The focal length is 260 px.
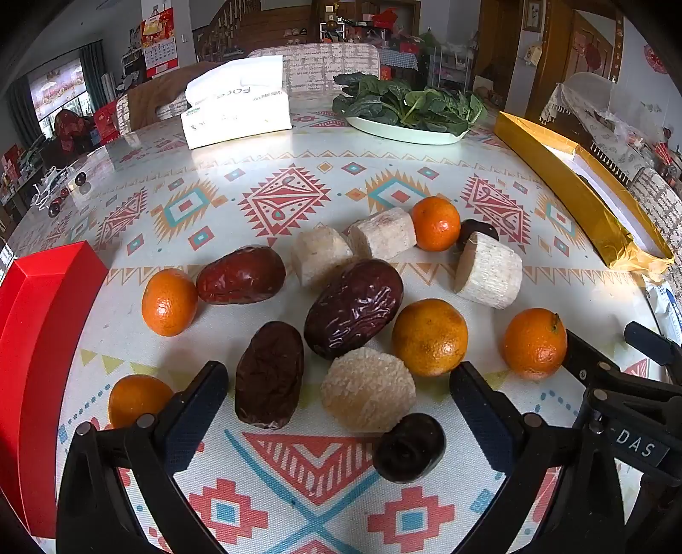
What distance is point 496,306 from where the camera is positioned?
0.122 metres

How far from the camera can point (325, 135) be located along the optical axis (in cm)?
27.0

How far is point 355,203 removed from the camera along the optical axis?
18.7cm

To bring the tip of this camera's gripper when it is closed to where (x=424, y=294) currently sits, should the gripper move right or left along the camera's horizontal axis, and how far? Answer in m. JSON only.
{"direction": "right", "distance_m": 0.047}

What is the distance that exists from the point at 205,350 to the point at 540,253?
239 millimetres

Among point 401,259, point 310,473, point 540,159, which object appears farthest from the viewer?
point 540,159

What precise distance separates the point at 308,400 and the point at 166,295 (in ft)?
0.267

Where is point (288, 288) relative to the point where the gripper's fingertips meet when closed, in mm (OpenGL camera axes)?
(-28, 34, -11)

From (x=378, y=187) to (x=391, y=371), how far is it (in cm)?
16.0

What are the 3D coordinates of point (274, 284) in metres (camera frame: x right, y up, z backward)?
(-0.031, 0.001, -0.123)

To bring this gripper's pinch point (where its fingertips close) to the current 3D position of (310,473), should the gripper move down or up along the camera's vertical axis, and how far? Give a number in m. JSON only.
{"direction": "down", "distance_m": 0.041}

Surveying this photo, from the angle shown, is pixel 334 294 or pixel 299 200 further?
pixel 299 200

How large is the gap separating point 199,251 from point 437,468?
0.612ft

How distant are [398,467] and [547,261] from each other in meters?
0.186

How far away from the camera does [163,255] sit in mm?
159

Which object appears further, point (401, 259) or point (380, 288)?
point (401, 259)

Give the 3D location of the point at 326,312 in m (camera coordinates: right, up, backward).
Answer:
(-0.005, -0.010, -0.106)

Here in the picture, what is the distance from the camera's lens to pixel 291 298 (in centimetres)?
13.8

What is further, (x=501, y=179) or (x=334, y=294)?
(x=501, y=179)

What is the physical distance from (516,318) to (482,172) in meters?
0.200

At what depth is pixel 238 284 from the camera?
11.7 centimetres

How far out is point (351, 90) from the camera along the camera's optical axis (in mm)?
294

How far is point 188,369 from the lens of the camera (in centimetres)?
11.2

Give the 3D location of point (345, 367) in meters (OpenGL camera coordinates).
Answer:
(0.002, -0.029, -0.090)

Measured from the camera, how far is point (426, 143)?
258 mm

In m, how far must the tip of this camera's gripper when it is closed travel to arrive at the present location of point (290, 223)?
0.095

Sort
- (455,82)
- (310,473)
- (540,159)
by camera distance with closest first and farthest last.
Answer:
(310,473) → (540,159) → (455,82)
